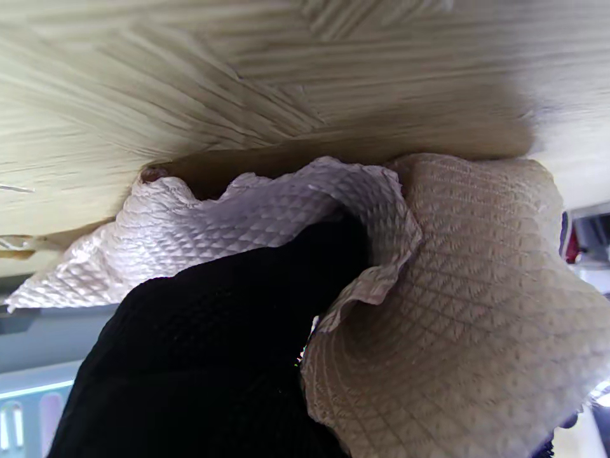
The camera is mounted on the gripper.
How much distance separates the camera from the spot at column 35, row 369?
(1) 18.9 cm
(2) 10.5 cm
1
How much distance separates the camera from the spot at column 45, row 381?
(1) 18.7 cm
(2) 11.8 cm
1
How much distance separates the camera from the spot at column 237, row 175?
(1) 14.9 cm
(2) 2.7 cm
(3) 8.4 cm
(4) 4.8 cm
3
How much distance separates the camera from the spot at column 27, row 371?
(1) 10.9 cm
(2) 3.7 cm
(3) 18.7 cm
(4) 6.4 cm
3
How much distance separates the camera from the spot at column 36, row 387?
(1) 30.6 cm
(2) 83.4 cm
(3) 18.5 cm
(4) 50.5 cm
3
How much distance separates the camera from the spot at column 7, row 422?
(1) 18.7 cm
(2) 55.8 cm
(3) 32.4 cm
1
